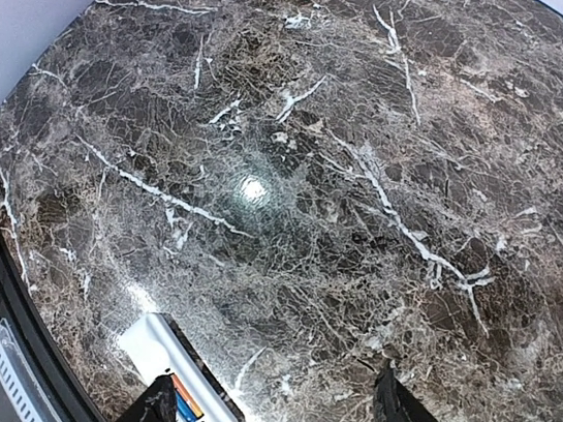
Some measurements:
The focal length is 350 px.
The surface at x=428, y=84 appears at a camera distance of 13 in.
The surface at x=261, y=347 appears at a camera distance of 11 in.
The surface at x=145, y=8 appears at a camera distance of 18 in.
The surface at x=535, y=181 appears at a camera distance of 11 in.
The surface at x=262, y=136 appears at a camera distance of 13 in.
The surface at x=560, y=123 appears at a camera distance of 11 in.
